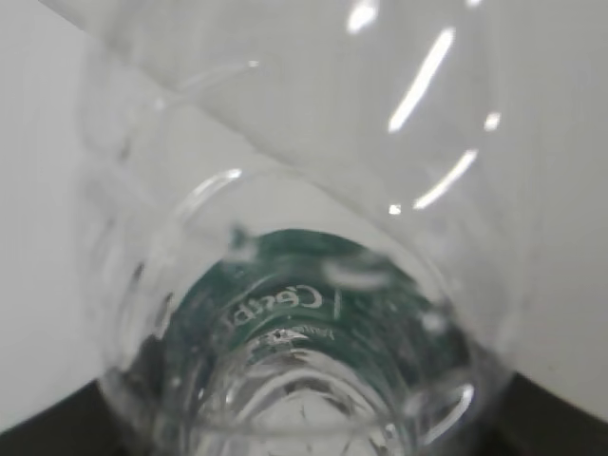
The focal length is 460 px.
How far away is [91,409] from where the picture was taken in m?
0.07

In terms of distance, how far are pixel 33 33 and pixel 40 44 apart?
0.055 ft

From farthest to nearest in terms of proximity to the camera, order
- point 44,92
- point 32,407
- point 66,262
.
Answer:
point 44,92 → point 66,262 → point 32,407

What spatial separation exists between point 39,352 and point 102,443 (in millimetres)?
272

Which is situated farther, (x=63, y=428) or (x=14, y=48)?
(x=14, y=48)

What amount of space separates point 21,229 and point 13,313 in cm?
6.7

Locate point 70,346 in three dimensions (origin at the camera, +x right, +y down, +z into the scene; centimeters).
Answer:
(-15.1, 8.7, 30.2)

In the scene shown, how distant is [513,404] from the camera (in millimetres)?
71

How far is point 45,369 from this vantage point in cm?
28.5

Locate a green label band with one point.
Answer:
(286, 286)

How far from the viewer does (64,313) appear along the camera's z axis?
1.027ft

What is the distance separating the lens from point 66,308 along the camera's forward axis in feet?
1.03

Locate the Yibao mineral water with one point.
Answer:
(304,314)

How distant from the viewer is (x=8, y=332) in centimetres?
28.7

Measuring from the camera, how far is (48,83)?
444 mm

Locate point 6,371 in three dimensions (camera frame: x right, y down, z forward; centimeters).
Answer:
(-17.4, 9.3, 27.2)

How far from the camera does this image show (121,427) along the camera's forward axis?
0.214 feet

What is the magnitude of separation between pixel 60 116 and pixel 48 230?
0.428 ft

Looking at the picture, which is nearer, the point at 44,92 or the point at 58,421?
the point at 58,421
